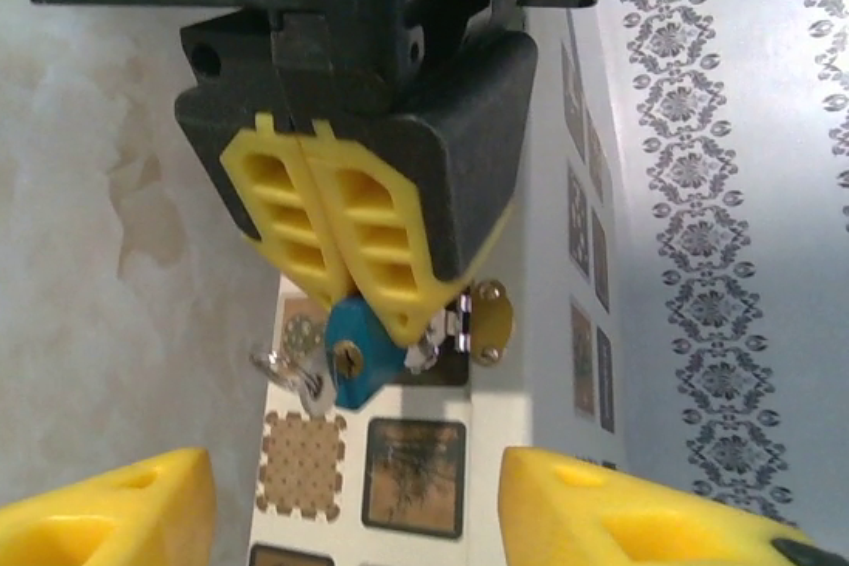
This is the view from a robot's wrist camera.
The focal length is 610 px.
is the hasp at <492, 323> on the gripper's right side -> Yes
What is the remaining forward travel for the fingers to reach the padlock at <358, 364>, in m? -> Roughly 0.040 m
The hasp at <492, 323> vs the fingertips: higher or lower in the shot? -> Higher
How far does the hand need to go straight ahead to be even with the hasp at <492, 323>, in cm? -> Roughly 5.4 cm
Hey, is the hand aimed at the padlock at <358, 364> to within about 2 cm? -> Yes
